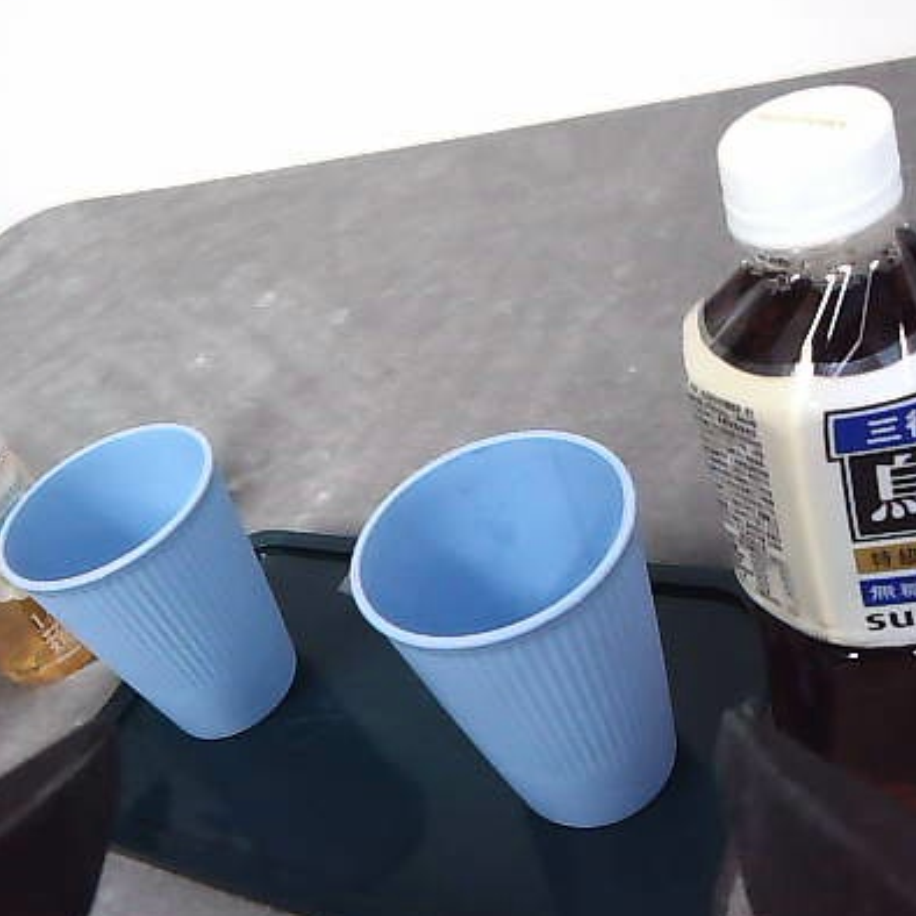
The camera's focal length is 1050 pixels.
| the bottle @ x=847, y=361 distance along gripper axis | 8.3 cm |
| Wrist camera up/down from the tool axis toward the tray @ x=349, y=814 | down |
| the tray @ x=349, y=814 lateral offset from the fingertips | 2.4 cm to the left |
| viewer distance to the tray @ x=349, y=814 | 36.5 cm |
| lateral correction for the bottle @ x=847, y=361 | 7.7 cm to the right |
